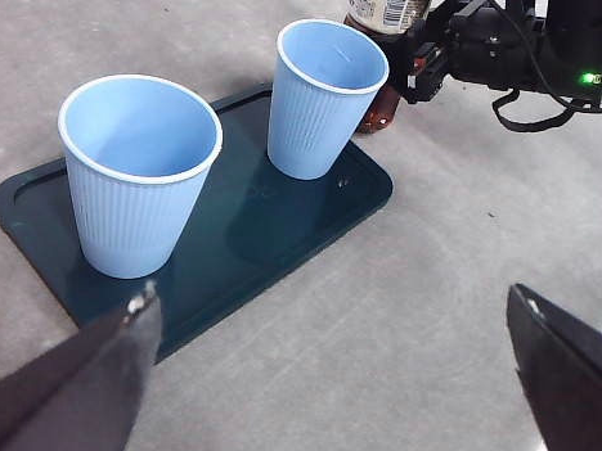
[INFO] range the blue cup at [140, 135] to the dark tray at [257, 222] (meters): 0.117
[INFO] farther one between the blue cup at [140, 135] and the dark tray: dark tray
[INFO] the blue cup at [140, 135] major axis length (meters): 0.121
